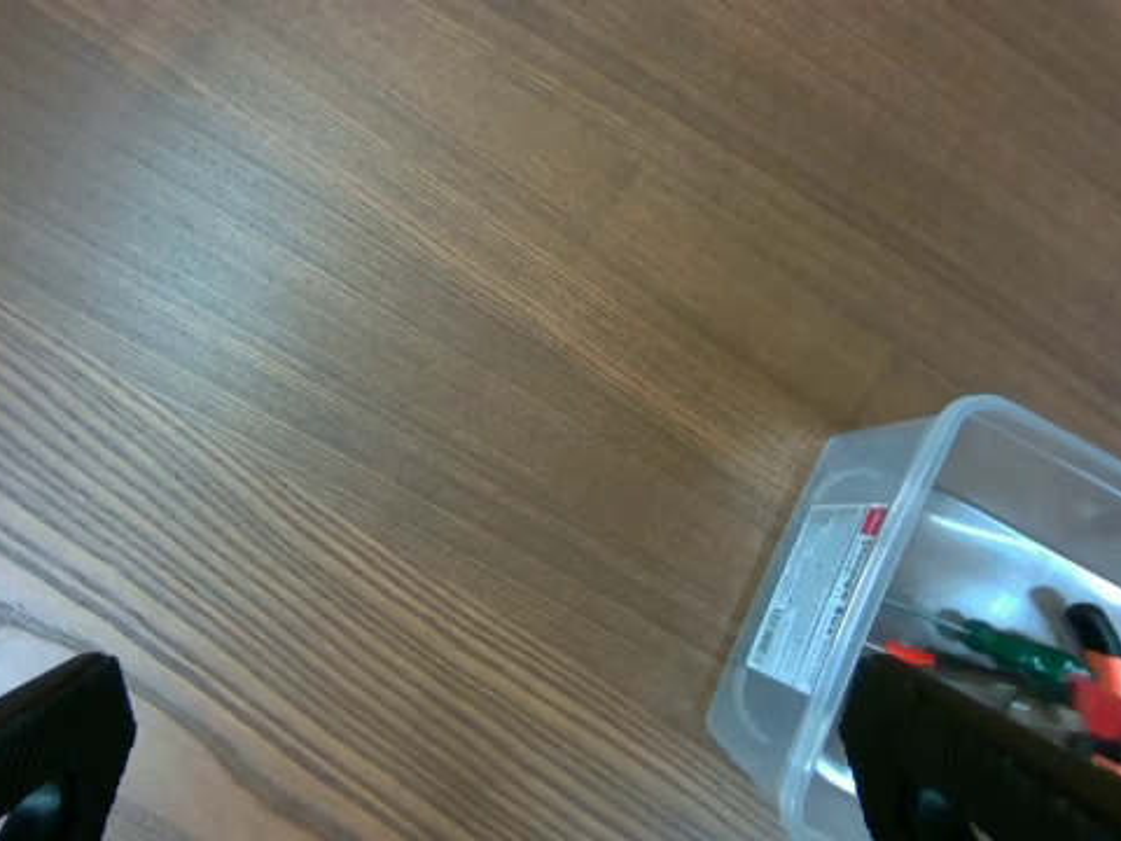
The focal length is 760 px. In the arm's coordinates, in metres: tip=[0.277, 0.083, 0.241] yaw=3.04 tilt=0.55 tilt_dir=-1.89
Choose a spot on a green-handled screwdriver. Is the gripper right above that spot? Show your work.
Green-handled screwdriver: pixel (1045, 664)
Where the gripper would land: (418, 539)
Offset right in the picture ≈ 0.303 m
Offset up in the picture ≈ -0.060 m
Picture right, in the arm's axes = (cos(yaw), sin(yaw)) = (cos(3.04), sin(3.04)) = (-0.995, 0.101)
Picture up, in the arm's axes = (-sin(yaw), cos(yaw)) = (-0.101, -0.995)
Move = offset right × picture right + offset up × picture up = 0.303 × (-0.995, 0.101) + (-0.060) × (-0.101, -0.995) = (-0.295, 0.090) m
Goal = tip + move = (0.277, 0.083) + (-0.295, 0.090) = (-0.018, 0.173) m
Length of the move = √((-0.295)² + 0.090²) = 0.308 m
Lined up (within 0.02 m)? 0.308 ≥ 0.02, so no
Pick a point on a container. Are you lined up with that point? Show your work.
Container: pixel (968, 515)
Where the gripper would land: (418, 539)
Offset right in the picture ≈ 0.278 m
Offset up in the picture ≈ 0.011 m
Picture right, in the arm's axes = (cos(yaw), sin(yaw)) = (cos(3.04), sin(3.04)) = (-0.995, 0.101)
Picture up, in the arm's axes = (-sin(yaw), cos(yaw)) = (-0.101, -0.995)
Move = offset right × picture right + offset up × picture up = 0.278 × (-0.995, 0.101) + 0.011 × (-0.101, -0.995) = (-0.278, 0.017) m
Goal = tip + move = (0.277, 0.083) + (-0.278, 0.017) = (-0.001, 0.100) m
Length of the move = √((-0.278)² + 0.017²) = 0.279 m
Lined up (within 0.02 m)? 0.279 ≥ 0.02, so no
